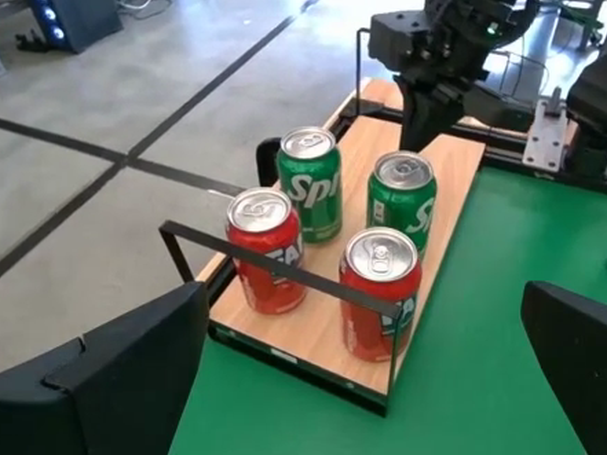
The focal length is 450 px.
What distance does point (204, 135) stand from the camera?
2416mm

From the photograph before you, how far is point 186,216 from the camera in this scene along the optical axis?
1.94 m

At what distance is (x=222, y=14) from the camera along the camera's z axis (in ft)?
12.42

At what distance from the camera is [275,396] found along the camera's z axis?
45.6cm

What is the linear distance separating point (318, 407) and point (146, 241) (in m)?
1.55

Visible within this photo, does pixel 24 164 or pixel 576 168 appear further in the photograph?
pixel 24 164

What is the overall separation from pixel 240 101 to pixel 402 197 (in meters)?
2.43

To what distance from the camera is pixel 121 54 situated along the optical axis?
3310mm

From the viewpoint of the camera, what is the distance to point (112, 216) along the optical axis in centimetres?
197.9

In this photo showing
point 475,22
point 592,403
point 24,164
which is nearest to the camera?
point 592,403

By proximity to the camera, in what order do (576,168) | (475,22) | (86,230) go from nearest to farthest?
(475,22)
(576,168)
(86,230)

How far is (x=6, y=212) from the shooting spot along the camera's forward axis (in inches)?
81.13

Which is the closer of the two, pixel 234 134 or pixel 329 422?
pixel 329 422

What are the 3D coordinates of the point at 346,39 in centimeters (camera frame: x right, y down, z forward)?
(31.5, -138.7, 324.5)

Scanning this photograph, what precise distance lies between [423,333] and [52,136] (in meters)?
2.61

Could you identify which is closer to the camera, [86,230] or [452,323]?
[452,323]

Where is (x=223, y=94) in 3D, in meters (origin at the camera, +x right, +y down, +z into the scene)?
(-0.487, -0.819, 2.748)

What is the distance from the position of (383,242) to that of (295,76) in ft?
8.81

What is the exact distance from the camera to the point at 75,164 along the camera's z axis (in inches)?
90.58

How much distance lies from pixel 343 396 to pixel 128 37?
3773 mm

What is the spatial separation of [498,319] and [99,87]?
120.55 inches

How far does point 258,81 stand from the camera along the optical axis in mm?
2839

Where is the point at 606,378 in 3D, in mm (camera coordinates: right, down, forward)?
(55, 27, 77)
